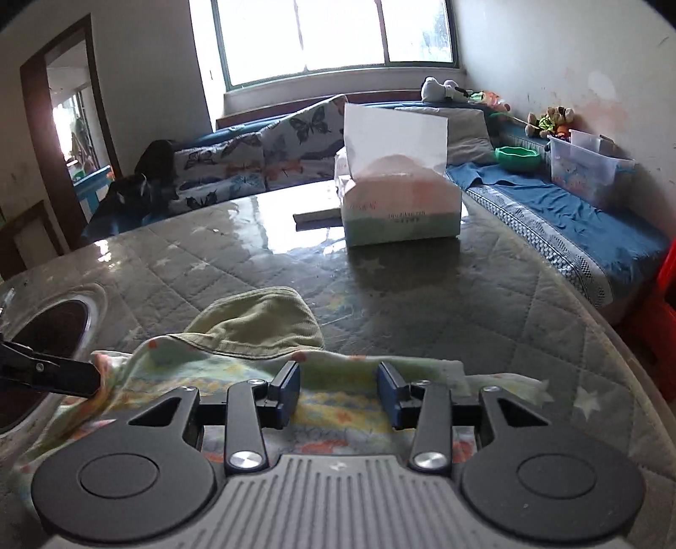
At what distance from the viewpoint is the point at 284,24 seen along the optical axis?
192.0 cm

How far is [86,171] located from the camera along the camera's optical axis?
2.81 m

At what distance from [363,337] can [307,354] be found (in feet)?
0.18

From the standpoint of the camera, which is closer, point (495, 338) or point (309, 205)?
point (495, 338)

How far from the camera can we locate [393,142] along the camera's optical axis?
1.023 feet

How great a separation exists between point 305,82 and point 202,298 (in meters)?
2.55

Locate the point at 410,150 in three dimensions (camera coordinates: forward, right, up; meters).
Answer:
(0.314, 0.080, 0.156)

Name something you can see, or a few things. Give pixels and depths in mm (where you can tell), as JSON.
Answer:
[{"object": "clear plastic bin", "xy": [587, 173]}, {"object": "glossy quilted table cover", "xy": [486, 303], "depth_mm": 228}]

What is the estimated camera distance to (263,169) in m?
1.69

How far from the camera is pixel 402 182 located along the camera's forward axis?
0.962 feet

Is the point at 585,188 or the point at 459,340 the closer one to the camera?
the point at 459,340

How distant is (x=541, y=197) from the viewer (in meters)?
1.12

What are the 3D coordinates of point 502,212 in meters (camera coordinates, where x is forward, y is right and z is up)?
(1.058, 0.627, 0.307)

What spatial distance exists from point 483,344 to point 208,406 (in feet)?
0.58

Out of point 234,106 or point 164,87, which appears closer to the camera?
point 164,87

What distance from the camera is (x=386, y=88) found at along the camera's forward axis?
2.23 m

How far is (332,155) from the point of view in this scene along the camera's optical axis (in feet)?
5.58

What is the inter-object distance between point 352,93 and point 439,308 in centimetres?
236.5
